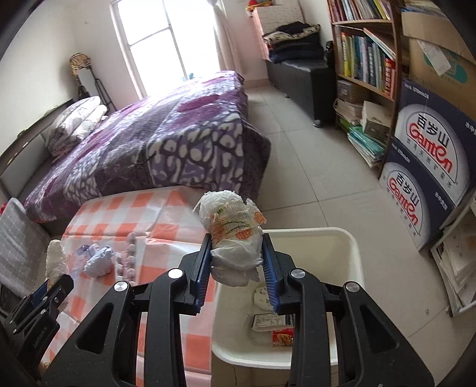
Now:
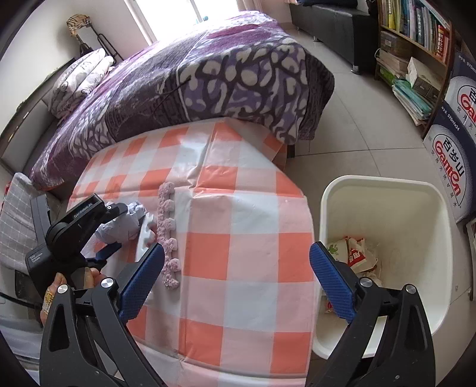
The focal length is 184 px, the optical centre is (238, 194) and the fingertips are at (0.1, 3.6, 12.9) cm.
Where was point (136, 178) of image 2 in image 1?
[114, 227]
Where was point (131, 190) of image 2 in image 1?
[110, 235]
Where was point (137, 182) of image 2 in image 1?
[114, 230]
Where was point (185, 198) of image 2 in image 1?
[142, 244]
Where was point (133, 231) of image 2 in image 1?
[107, 267]
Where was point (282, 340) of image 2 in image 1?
[191, 340]
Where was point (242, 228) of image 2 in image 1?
[173, 265]
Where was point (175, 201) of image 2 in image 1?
[136, 246]
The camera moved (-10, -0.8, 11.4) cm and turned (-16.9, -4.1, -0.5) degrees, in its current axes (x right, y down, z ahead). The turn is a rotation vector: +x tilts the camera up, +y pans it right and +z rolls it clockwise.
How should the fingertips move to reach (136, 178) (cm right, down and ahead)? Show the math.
Same point in image 1: (114, 227)
Lens distortion: too large to triangulate
Depth: about 30.4 cm
Right of the camera: about -19.0 cm
Down from the camera: about -3.0 cm
From the fingertips = (right, down, depth) - fingertips = (-19.0, -3.0, 30.4) - (0.1, 3.6, 12.9) = (-19.1, -6.6, 17.5) cm
If I closed now, would that point be between the fingertips? no
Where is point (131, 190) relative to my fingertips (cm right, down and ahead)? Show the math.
Same point in image 1: (110, 235)
Lens distortion: too large to triangulate
Depth: about 29.2 cm
Right of the camera: about -19.4 cm
Down from the camera: about -0.7 cm
From the fingertips = (right, down, depth) - fingertips = (-19.4, -0.7, 29.2) - (0.1, 3.6, 12.9) = (-19.5, -4.3, 16.3) cm
If I closed now, would that point be between the fingertips? no
